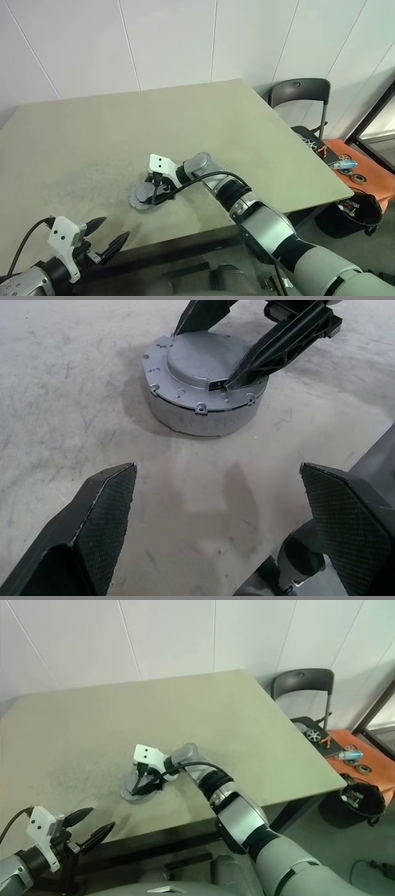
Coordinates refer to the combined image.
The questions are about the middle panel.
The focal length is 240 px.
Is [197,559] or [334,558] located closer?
[334,558]

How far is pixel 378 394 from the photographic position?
0.217m

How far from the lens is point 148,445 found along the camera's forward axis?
0.167 m

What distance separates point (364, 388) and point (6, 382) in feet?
1.014

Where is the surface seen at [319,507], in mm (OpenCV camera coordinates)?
(44, 21, 88)

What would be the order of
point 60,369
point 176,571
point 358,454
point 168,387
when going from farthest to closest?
point 60,369 → point 358,454 → point 168,387 → point 176,571

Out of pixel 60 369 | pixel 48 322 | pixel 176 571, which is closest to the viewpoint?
pixel 176 571

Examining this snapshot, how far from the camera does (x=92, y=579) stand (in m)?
0.063

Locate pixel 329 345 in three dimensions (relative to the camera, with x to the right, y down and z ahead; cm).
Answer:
(14.2, -11.4, 26.1)

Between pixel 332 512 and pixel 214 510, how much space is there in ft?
0.239

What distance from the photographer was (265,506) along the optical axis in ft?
0.479

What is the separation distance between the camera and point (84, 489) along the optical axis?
7.2 centimetres

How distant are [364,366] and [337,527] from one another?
23.4 cm

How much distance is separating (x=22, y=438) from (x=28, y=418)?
18 mm

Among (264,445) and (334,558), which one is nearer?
(334,558)

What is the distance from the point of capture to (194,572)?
12.2cm

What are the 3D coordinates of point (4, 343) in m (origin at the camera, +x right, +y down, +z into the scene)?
(-0.179, -0.100, 0.221)

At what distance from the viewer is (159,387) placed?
0.154m

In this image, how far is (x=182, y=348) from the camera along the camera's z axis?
167 millimetres

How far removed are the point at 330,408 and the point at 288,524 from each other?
0.115m

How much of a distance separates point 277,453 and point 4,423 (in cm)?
19.2

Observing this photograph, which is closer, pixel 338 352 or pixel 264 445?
pixel 264 445

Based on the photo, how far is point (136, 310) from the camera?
0.272 meters
